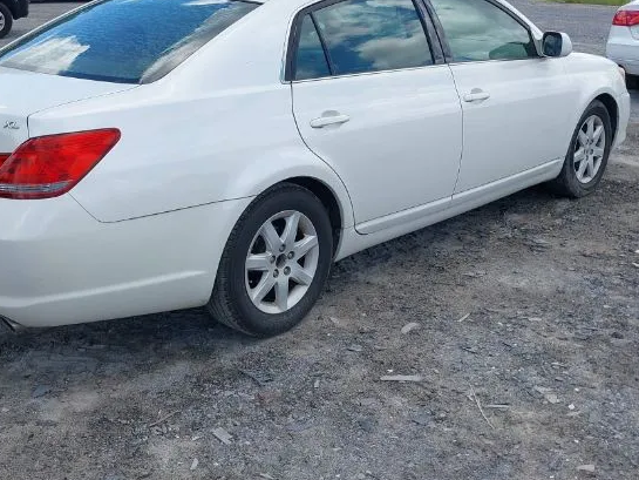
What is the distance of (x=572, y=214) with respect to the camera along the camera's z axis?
5765 mm

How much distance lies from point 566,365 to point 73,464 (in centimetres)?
208

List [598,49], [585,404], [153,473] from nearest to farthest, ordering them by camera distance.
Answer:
[153,473] → [585,404] → [598,49]

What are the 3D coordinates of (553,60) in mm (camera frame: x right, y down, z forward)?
(1492, -1147, 5450)

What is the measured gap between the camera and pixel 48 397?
3.33 meters

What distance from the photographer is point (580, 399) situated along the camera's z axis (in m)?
3.46

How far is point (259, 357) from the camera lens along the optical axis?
12.2 ft

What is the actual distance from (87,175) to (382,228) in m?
1.73

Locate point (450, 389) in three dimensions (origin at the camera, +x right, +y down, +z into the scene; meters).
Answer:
(0.53, 0.60, 3.51)

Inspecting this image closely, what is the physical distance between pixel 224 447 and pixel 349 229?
4.55 ft

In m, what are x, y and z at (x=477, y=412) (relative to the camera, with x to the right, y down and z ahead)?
(0.60, 0.66, 3.35)

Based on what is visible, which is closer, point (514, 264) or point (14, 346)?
point (14, 346)

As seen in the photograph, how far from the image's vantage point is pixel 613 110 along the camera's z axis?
612 centimetres

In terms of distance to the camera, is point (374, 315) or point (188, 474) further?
point (374, 315)

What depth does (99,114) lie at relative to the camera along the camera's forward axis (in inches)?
121

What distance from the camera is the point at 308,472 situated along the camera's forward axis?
294 centimetres

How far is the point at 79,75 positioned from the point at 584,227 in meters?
3.44

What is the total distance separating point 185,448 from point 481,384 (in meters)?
1.26

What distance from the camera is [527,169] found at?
208 inches

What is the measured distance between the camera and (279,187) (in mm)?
3650

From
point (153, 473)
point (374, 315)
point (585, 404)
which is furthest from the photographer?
point (374, 315)

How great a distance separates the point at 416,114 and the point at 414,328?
3.48 feet

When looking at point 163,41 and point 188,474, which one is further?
point 163,41
